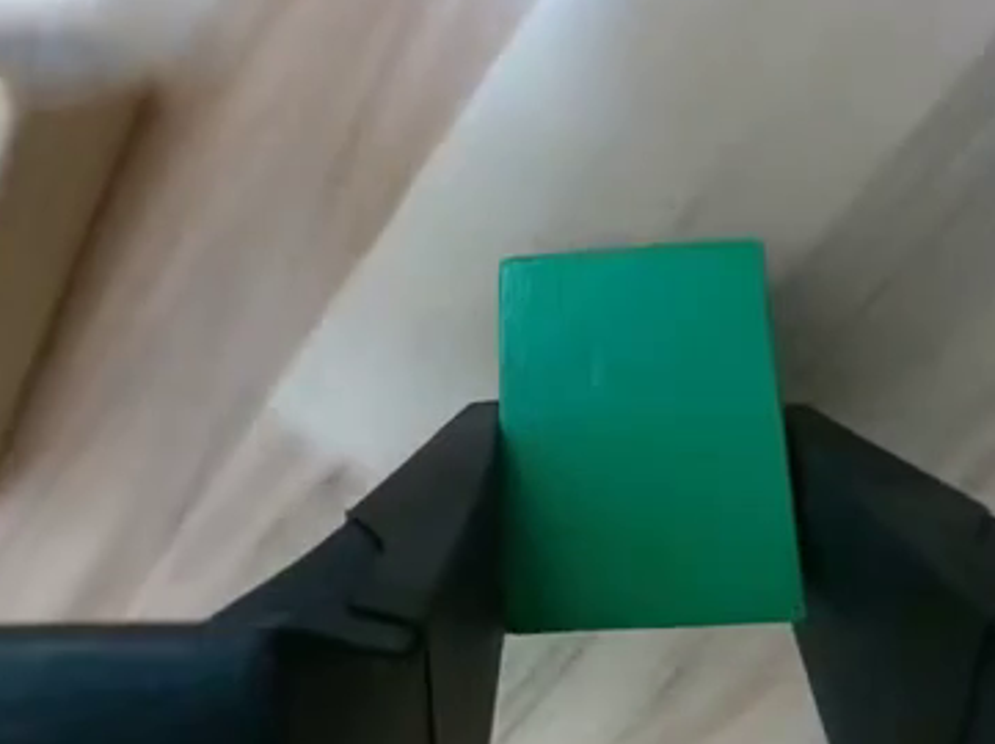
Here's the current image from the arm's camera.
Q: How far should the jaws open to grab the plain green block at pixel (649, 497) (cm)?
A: I'd estimate 2.8 centimetres.
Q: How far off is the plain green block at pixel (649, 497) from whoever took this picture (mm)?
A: 90 millimetres from the camera.
